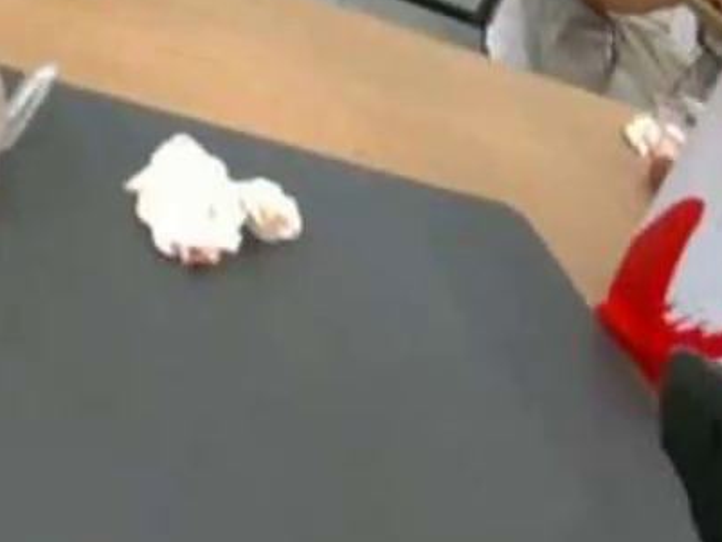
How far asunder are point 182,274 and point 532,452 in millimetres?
170

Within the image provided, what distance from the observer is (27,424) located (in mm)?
286

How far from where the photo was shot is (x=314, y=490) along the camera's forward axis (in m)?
0.325

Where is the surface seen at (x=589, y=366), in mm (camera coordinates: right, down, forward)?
(123, 40, 499)

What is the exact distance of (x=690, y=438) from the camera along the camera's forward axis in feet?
0.405

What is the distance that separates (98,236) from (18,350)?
80 mm

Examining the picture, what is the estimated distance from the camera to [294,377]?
0.370 m

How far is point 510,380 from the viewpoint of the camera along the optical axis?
44.7 centimetres

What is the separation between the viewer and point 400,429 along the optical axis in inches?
14.88

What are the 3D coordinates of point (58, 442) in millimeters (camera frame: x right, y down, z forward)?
(-103, 43, 287)

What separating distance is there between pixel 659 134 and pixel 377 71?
33.2 cm

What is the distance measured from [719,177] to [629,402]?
0.096 metres

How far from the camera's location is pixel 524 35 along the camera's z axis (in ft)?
7.872

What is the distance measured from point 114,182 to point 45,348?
116mm

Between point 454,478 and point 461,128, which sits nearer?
point 454,478

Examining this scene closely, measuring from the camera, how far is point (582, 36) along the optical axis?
227.9cm

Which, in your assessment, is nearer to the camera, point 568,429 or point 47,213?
point 47,213

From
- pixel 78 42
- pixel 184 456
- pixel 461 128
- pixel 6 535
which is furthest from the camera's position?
pixel 461 128

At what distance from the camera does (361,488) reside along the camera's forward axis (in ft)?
1.112

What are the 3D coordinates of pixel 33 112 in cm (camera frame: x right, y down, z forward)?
(-15.5, -5.7, 40.7)

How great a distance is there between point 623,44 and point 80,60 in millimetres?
1879

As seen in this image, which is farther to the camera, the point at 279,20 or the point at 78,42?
the point at 279,20

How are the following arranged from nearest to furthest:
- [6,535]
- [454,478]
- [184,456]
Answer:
1. [6,535]
2. [184,456]
3. [454,478]
